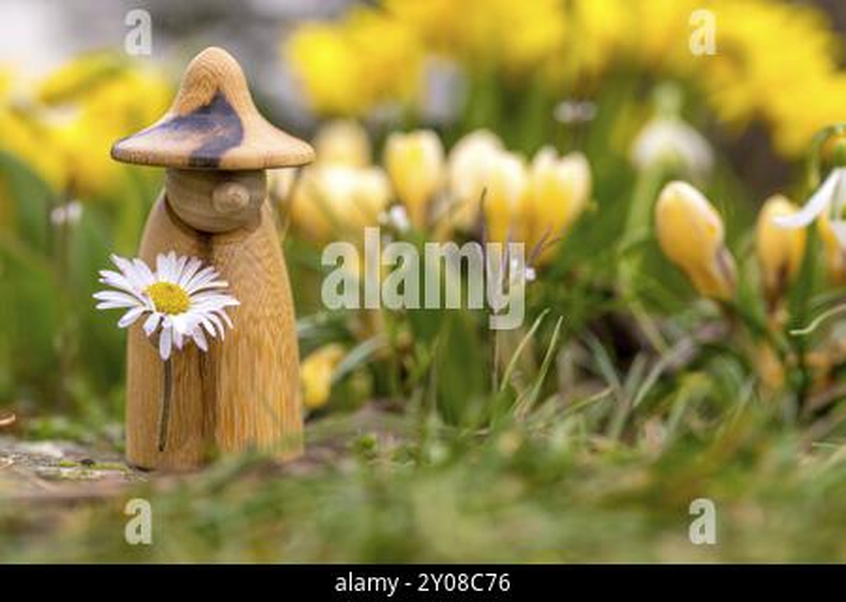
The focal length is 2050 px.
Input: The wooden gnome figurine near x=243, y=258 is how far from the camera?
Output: 38.3 centimetres.
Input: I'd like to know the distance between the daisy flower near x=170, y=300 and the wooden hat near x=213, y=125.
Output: 3.3 centimetres.
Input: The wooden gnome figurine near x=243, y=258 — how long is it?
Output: 7.5 centimetres.
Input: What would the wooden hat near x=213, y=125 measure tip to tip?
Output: 3.5 centimetres.
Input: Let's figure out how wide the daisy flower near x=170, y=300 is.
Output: 2.4 centimetres.
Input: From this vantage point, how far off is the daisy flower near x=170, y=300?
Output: 37.0 centimetres.
